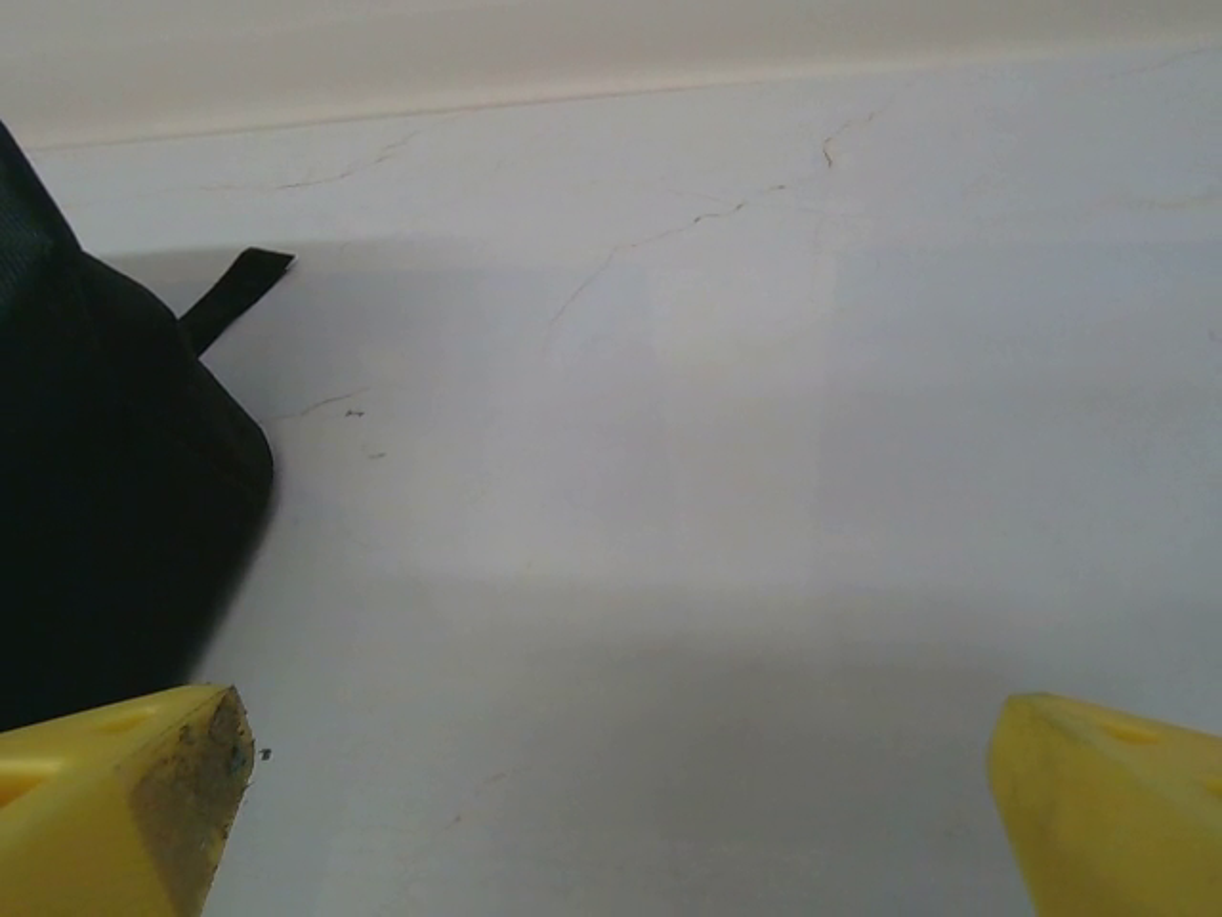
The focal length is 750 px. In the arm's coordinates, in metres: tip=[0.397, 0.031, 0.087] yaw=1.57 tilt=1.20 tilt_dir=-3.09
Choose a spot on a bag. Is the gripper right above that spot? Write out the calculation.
Bag: pixel (134, 463)
Spot straight below the gripper: (667, 876)
Gap right in the picture ≈ -0.121 m
Gap up in the picture ≈ 0.082 m
Picture right, in the arm's axes = (cos(yaw), sin(yaw)) = (cos(1.57), sin(1.57)) = (0.001, 1.000)
Picture up, in the arm's axes = (-sin(yaw), cos(yaw)) = (-1.000, 0.001)
Move = gap right * picture right + gap up * picture up = -0.121 * (0.001, 1.000) + 0.082 * (-1.000, 0.001) = (-0.082, -0.121) m
New position = tip + move = (0.397, 0.031) + (-0.082, -0.121) = (0.315, -0.090) m
Length of the move = sqrt((-0.082)^2 + (-0.121)^2) = 0.146 m
Lined up (within 0.02 m)? 0.146 >= 0.02, so no
